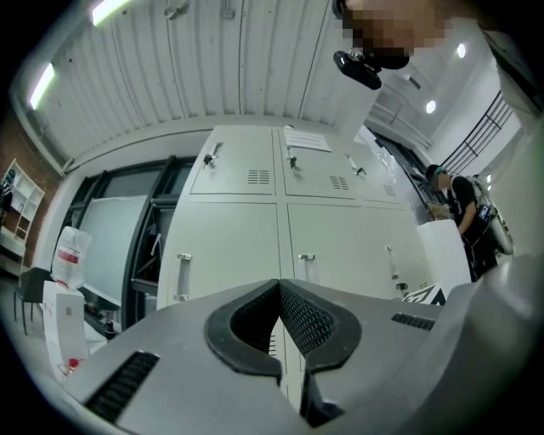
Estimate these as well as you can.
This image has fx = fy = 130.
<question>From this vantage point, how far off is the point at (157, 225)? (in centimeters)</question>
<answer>Approx. 113.2 cm.</answer>
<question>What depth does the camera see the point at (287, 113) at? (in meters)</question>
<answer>Approx. 1.332 m.</answer>
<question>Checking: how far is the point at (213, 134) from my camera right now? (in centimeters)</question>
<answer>Approx. 50.8 cm.</answer>
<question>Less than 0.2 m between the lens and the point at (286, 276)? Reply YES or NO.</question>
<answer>NO.</answer>
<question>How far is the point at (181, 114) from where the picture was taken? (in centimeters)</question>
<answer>Approx. 116.0 cm.</answer>
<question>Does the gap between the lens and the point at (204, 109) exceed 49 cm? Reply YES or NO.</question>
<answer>YES.</answer>
